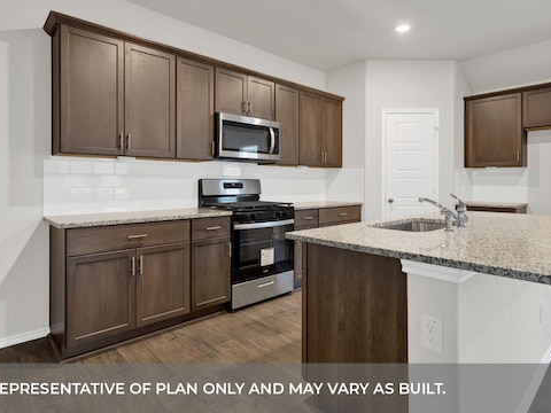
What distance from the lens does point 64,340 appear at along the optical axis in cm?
231

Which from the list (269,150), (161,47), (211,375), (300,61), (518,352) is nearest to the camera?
(518,352)

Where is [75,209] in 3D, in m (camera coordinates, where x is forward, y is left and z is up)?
(2.84, 1.53, -0.02)

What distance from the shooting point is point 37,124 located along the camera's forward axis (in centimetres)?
266

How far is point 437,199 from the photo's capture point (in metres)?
4.43

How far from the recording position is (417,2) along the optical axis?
3108 mm

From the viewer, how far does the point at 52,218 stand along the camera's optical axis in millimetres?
2566

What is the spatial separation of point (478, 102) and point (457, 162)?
2.69 ft

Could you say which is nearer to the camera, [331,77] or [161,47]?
[161,47]

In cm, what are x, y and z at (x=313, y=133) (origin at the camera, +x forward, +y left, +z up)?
(441, -47, 88)

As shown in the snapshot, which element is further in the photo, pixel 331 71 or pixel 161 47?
pixel 331 71

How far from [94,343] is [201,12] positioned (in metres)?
2.82

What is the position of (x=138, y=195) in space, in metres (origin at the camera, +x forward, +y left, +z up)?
(3.18, 1.18, 0.09)

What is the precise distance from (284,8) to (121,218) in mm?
2261

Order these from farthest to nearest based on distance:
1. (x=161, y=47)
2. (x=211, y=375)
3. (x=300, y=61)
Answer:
(x=300, y=61) → (x=161, y=47) → (x=211, y=375)

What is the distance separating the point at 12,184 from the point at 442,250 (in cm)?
274

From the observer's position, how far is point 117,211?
10.0 ft

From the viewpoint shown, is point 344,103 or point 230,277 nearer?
point 230,277

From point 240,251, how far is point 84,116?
159 centimetres

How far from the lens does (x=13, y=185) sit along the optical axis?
257cm

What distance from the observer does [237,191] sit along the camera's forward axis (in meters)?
3.84

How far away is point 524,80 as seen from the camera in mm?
4376

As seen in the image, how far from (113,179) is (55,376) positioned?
4.92ft
